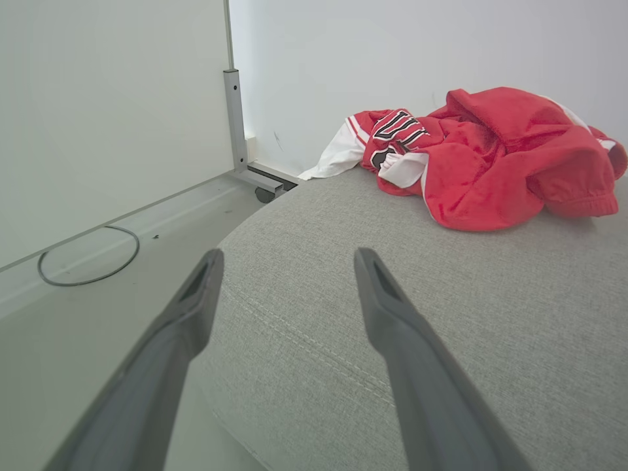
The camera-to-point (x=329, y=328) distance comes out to 24.9 cm.
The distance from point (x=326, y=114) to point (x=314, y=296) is 75.9 cm.
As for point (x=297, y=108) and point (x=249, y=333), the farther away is point (x=297, y=108).
